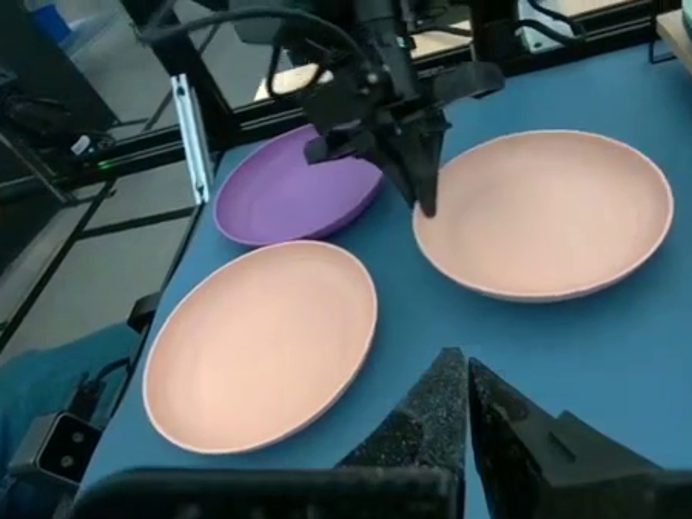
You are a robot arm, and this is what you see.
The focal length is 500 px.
Please estimate how far the plate at x=546, y=208 lies ahead of the gripper tips along its pointing axis.

Still 31.0 cm.

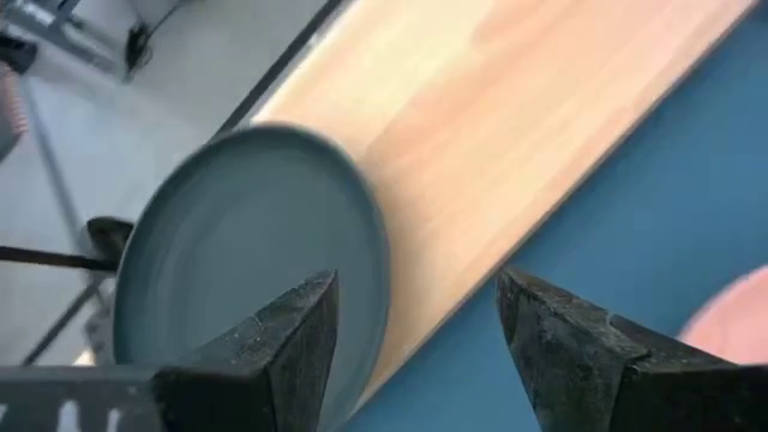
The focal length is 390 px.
Please estimate how far the black plate at x=245, y=259 lies ahead of the gripper tips along its pointing axis.

Still 12.0 cm.

